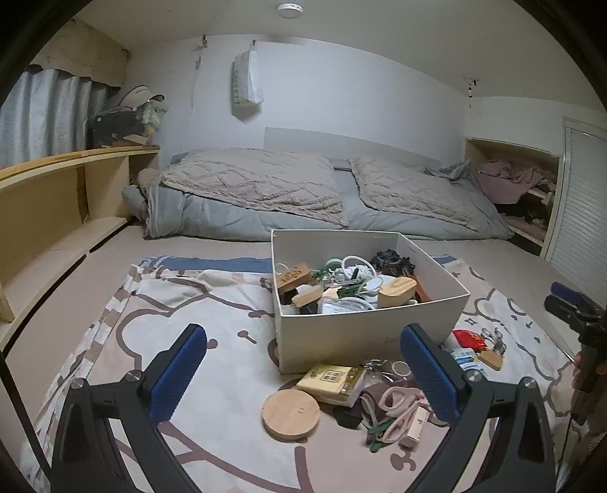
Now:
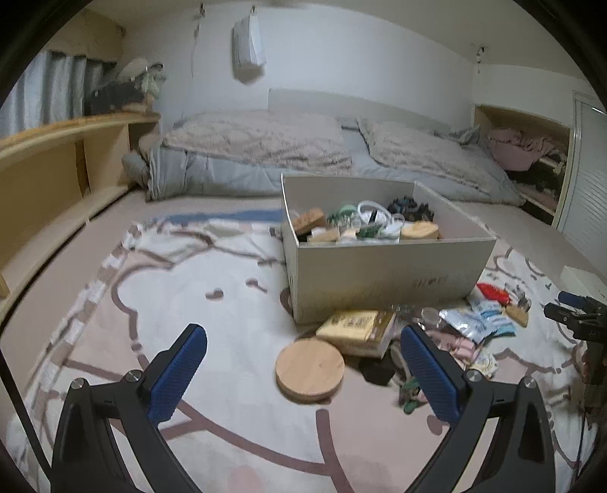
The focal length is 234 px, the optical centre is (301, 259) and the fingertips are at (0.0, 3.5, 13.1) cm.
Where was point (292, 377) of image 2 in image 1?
[275, 420]
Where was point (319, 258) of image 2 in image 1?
[300, 324]
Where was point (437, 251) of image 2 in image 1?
[409, 313]
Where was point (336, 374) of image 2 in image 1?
[312, 419]
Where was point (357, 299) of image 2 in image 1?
[336, 354]
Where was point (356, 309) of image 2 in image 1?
[333, 364]
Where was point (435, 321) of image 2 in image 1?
[404, 373]
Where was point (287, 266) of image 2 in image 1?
[275, 318]
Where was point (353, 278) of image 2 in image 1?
[330, 339]
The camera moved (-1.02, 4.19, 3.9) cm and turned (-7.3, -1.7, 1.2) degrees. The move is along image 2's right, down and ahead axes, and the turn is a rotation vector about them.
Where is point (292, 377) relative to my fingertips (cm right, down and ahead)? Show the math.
Match in image 1: (275, 420)
Lens distortion: too large to triangulate
Estimated depth ≈ 19.5 cm
Right of the camera ≈ -0.9 cm
Down from the camera ≈ 10.8 cm
Offset = (right, down, depth) - fingertips = (-0.9, 10.8, 19.5) - (0.0, 3.5, 13.1) = (-0.9, 7.3, 6.4) cm
Between the fingers? no
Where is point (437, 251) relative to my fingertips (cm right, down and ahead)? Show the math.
Match in image 1: (409, 313)
Lens distortion: too large to triangulate
Estimated depth ≈ 24.4 cm
Right of the camera ≈ 16.2 cm
Down from the camera ≈ -1.0 cm
Offset = (right, down, depth) - fingertips = (16.2, -1.0, 24.4) - (0.0, 3.5, 13.1) = (16.2, -4.5, 11.3) cm
Between the fingers? no
